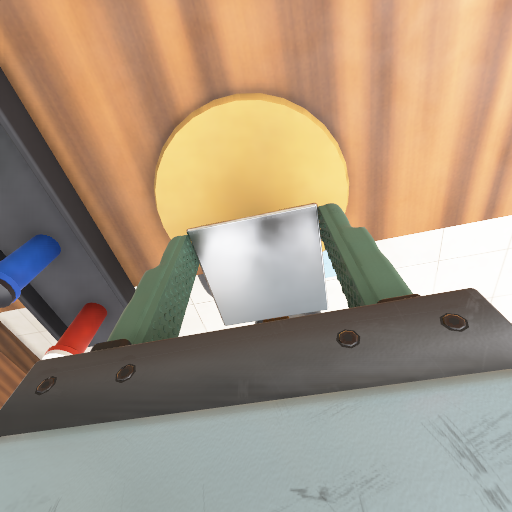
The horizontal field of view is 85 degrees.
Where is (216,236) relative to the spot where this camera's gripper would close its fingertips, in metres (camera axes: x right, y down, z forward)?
(-0.021, 0.000, -0.003)

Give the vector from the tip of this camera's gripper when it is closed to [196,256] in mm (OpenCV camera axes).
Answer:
(-33, 11, 4)

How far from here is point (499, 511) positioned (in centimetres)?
3.3

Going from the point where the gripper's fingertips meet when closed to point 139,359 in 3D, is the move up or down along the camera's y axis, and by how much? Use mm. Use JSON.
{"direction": "down", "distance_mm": 36}

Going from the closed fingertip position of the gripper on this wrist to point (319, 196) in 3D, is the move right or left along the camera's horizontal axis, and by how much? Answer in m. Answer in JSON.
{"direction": "right", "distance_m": 0.046}

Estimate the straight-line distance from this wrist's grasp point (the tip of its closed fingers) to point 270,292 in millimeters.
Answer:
39

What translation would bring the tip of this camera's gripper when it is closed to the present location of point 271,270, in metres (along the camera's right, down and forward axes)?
(0.010, 0.019, 0.009)

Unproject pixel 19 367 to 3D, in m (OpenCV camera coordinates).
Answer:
(-1.314, 0.620, 1.547)

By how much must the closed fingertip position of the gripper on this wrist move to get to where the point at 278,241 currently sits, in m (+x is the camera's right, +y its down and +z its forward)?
(0.013, 0.003, -0.002)

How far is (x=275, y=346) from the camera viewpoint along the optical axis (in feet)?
0.198

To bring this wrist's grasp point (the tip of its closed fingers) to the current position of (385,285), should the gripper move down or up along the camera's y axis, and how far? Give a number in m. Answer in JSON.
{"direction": "down", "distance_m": 0.020}

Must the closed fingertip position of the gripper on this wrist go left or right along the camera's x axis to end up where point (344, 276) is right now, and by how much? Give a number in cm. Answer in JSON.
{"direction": "right", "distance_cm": 3.3}

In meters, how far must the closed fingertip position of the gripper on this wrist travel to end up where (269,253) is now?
0.013

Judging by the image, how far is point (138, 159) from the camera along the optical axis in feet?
0.649

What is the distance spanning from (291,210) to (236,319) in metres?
0.083

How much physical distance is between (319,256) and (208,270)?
6.4 centimetres

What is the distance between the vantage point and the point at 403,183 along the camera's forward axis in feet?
0.684

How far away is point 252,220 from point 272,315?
6.9 centimetres

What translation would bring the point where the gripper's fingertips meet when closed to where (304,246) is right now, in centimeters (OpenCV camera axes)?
(2.7, 0.6, 0.0)

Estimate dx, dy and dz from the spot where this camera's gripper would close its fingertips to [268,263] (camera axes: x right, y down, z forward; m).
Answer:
(0.008, 0.015, 0.006)
